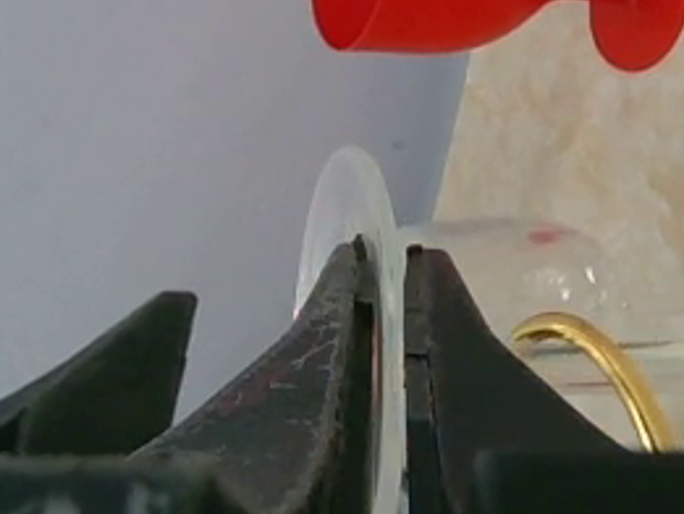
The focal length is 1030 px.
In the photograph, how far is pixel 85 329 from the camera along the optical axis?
698 millimetres

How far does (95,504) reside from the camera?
3.5 cm

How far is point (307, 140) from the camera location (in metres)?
0.702

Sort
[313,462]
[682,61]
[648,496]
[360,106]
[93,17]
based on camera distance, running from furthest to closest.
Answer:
[360,106] > [93,17] > [682,61] > [313,462] > [648,496]

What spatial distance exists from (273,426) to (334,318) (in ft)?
0.092

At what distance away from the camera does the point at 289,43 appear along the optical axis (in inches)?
26.15

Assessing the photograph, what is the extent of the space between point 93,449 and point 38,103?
1.065 feet

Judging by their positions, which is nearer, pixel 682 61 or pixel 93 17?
pixel 682 61

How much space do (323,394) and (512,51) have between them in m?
0.541

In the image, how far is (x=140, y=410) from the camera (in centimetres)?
35.0

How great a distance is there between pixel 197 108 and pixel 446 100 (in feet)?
0.600

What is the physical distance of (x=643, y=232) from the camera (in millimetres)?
507

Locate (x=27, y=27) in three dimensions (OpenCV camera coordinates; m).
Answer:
(-0.181, -0.132, 0.595)

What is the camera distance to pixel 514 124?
60.6 centimetres

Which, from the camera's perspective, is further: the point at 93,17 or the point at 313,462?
the point at 93,17

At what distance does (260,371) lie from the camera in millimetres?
99

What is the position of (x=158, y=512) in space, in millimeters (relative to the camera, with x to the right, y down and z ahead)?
(-6, 8, 35)

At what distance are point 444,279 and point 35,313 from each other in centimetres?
59.1

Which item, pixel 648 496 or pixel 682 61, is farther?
pixel 682 61

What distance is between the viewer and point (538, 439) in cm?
8.2

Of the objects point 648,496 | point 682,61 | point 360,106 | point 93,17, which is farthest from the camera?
point 360,106

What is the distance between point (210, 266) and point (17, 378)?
0.464ft

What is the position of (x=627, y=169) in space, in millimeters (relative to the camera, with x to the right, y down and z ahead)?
(147, -45, 516)
